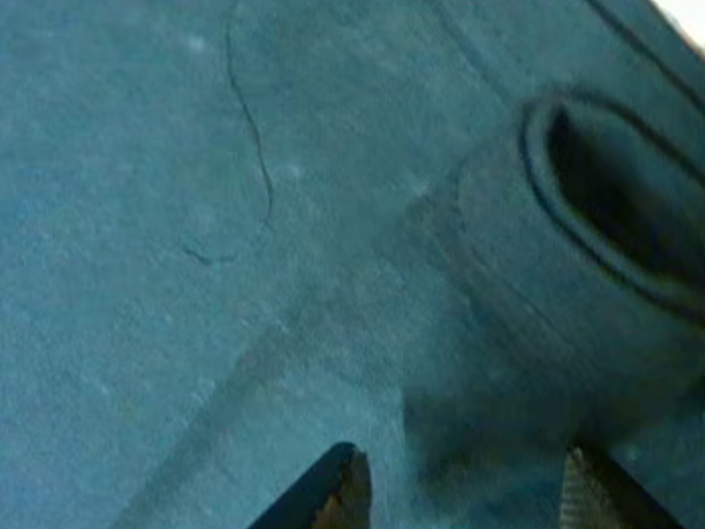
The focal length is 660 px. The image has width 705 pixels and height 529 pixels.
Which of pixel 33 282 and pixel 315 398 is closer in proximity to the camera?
pixel 315 398

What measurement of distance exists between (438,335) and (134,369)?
0.078m

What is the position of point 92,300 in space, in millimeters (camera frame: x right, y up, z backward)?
(-58, -8, -160)

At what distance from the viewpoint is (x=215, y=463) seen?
15.9cm

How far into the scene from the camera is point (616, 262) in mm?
98

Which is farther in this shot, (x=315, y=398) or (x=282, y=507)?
(x=315, y=398)

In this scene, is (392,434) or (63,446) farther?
(63,446)

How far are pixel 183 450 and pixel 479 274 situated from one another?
9.0 centimetres

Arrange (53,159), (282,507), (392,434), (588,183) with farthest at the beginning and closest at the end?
(53,159) > (392,434) > (588,183) > (282,507)

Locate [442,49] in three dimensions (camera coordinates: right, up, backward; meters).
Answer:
(0.014, 0.034, -0.101)

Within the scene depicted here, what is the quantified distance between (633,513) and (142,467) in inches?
5.28

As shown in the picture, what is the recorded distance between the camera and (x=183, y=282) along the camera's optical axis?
14.5cm

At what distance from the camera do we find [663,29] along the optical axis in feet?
0.276

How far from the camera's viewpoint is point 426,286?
0.382 feet

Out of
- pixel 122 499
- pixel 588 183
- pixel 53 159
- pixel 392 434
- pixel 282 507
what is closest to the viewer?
pixel 282 507

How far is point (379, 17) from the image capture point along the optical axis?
104 millimetres

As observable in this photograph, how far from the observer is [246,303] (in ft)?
0.453

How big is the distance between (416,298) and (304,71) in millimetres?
44

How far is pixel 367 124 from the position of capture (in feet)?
0.367

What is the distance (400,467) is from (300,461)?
0.024 meters

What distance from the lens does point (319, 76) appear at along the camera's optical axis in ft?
0.371

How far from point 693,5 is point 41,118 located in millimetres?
129

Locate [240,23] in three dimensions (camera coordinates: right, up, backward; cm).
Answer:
(-1.9, 4.2, -11.7)
